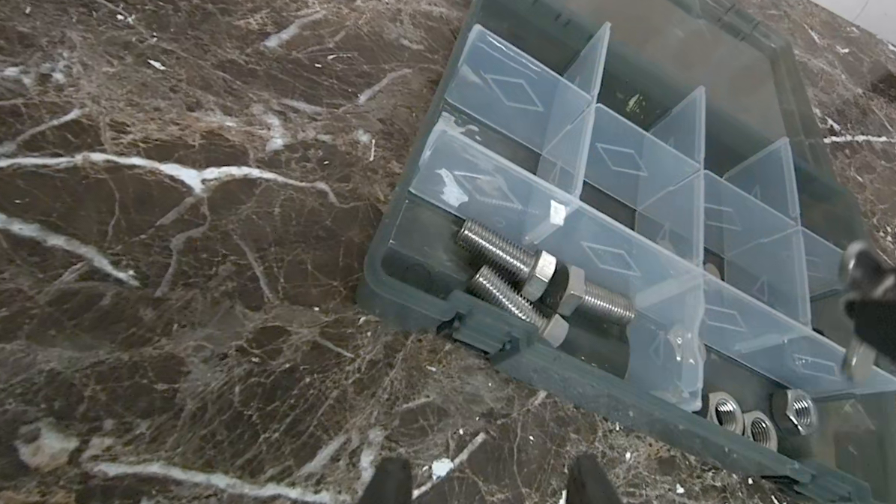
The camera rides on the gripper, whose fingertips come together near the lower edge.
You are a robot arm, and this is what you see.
**Where does the silver nut near (795, 410) sit, left or right, with respect to the gripper?**
right

**Measure the sideways offset of the smoky-grey organizer box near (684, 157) from the jaws. I need it in cm. Count right as positive.**
11.1

**fingertips to the silver nut near (795, 410), forward component along the approach axis only (cm)?**
14.9

**Tell me the along-axis distance from the gripper's tips to the smoky-grey organizer box. I need it in cm.**
19.6

